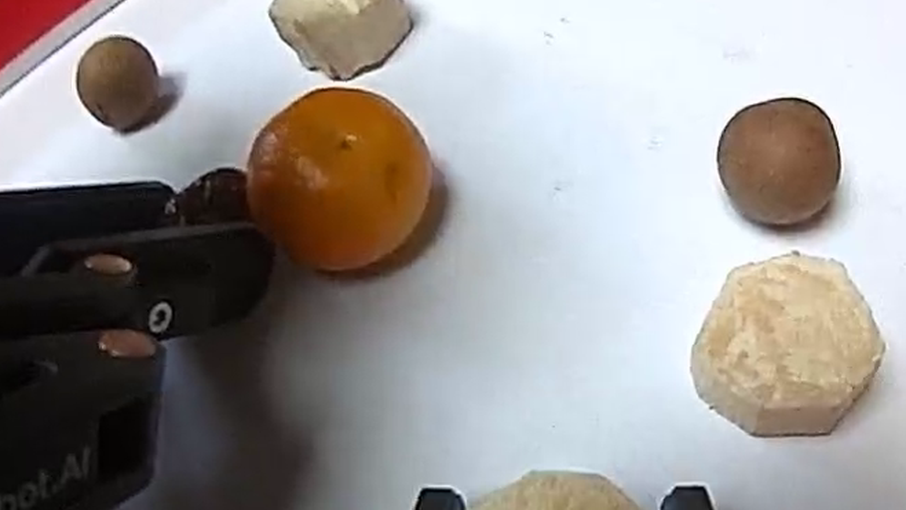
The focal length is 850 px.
Input: If the small brown fruit at [775, 152] and the orange at [340, 170] traded places, would the orange at [340, 170] then be on the right or left of the small brown fruit at [775, 152] in the photo?
A. right B. left
Output: A
Input: If you subtract the horizontal image position of the orange at [340, 170] from that of the small brown fruit at [775, 152], measured from the left edge, is the result positive?
A. yes B. no
Output: A
